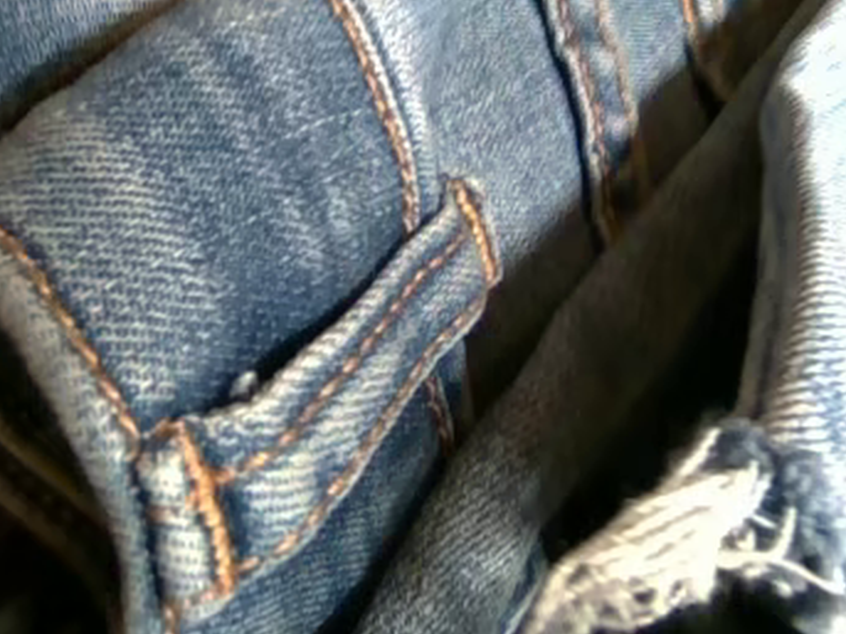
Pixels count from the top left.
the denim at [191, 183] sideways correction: 1.4 centimetres left
